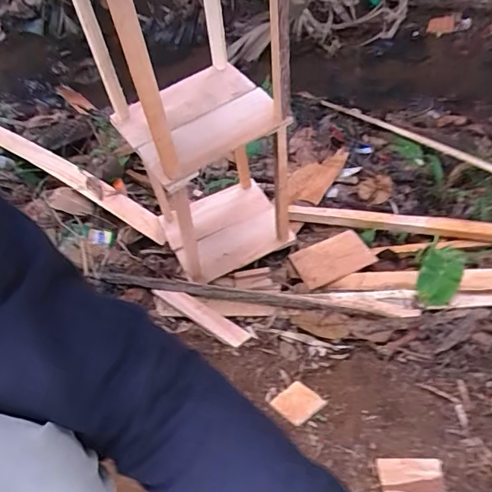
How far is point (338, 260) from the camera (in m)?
0.999
